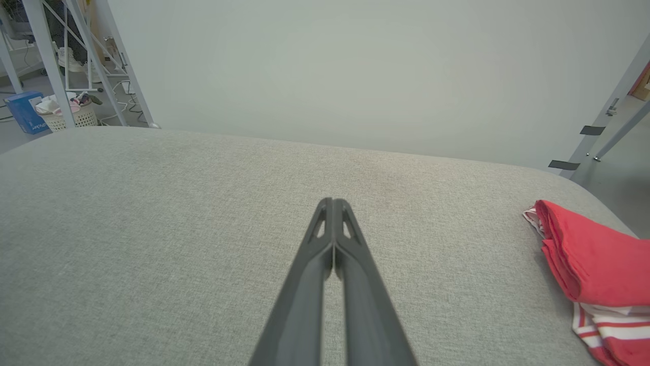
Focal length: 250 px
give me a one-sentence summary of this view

A closed grey two-finger gripper points out over a light grey textured tabletop, with folded red and white fabric at the right edge, a pale panel behind, and a basket and blue container in the back left.

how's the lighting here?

Soft and even, a bit muted

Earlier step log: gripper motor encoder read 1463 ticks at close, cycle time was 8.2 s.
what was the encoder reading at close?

1463 ticks

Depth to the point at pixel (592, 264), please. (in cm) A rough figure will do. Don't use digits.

twenty-one centimetres

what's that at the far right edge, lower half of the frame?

Folded red and white striped cloth

